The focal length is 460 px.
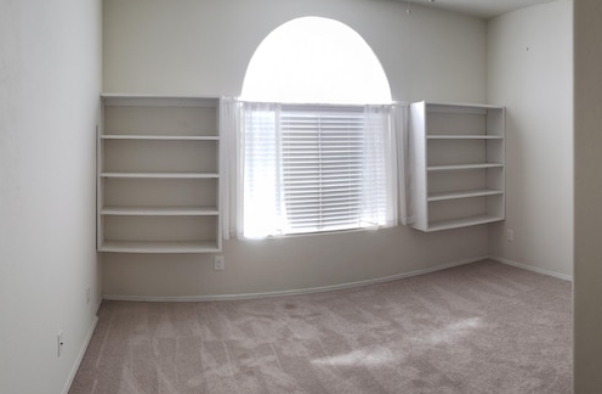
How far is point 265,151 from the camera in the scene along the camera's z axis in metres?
4.20

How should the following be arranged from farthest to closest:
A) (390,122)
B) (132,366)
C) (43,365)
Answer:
1. (390,122)
2. (132,366)
3. (43,365)

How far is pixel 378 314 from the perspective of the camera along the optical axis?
3772mm

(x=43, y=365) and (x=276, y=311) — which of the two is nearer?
(x=43, y=365)

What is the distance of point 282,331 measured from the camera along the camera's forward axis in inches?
136

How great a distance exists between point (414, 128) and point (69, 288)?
134 inches

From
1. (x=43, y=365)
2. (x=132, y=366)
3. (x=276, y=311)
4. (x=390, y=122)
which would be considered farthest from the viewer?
(x=390, y=122)

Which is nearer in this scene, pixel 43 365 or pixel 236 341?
pixel 43 365

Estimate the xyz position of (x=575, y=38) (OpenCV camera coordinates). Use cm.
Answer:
(43, -25, 68)

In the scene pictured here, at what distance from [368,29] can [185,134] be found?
6.95ft

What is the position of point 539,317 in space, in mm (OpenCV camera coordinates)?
(1908, 967, 3545)

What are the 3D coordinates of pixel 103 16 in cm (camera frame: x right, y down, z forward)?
(-166, -152, 401)

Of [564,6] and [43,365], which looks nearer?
[43,365]

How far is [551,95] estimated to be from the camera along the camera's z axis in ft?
15.4

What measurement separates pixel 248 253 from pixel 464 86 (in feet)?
10.4

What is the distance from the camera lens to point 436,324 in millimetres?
3503

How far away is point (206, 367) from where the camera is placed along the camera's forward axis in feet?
9.37

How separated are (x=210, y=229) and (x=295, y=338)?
1405mm

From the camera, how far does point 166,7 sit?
13.5 ft

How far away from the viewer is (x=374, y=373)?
271 cm

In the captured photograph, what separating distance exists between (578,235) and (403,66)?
14.7 ft

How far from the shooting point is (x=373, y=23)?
184 inches

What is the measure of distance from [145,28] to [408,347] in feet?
11.1
